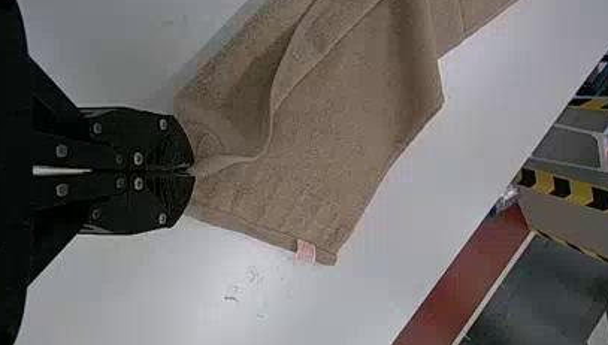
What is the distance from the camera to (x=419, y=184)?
17.60 inches

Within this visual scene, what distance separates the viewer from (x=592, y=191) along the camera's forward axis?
181.4 centimetres

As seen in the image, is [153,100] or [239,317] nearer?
[153,100]

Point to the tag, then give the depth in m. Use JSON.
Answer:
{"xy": [304, 251], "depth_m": 0.370}

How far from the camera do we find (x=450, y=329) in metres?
2.569

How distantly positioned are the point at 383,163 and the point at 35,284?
13.78 inches

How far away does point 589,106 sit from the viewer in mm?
2073

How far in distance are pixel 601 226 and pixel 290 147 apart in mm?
2411

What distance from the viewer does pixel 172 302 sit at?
317 mm

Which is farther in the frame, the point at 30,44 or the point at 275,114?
the point at 275,114

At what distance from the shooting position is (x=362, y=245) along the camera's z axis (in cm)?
42.5

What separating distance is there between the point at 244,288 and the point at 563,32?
24.41 inches

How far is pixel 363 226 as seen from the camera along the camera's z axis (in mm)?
417

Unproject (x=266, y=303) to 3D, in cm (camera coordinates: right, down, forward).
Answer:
(-4.3, 15.1, 37.4)

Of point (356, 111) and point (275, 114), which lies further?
point (356, 111)

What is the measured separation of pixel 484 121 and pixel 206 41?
16.11 inches

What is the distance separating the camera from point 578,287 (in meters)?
3.874

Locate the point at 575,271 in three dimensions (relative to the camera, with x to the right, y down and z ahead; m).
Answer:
(3.076, 1.116, 3.653)
